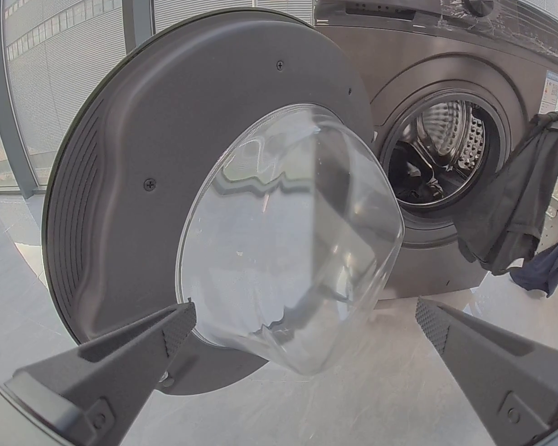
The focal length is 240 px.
[request] I want the depth gap: how far behind the door @ (201, 173) is the spot at (418, 291) (centimeters)? Reply in plain English.
[reply] Roughly 50.8 cm.
[request] For this image, is the camera closer to the spot at (456, 304) or not, when compared with the spot at (205, 86)? Answer yes or no.
[reply] No
[request] If I'm looking through this camera, how far away is the spot at (239, 215) (centimeters)? Reply in plain English.
[reply] Depth: 18.3 cm.
[request] Guess how far the spot at (253, 15) is from the lens. Use centimeters. Reply in plain English.
[reply] About 13.6 cm.
[request] Which is nearer to us in this shot, the spot at (371, 388) or the spot at (105, 60)? Reply in plain English.
[reply] The spot at (371, 388) sits closer.
[request] Tell me the distance between the spot at (205, 86) and the door @ (201, 173). Use centimeters. Reply in plain English.
[reply] They're about 5.6 cm apart.
[request] distance from the spot at (105, 60) to the spot at (456, 304) (centimeters)? Reply in plain English.
[reply] About 182.8 cm, straight-line.
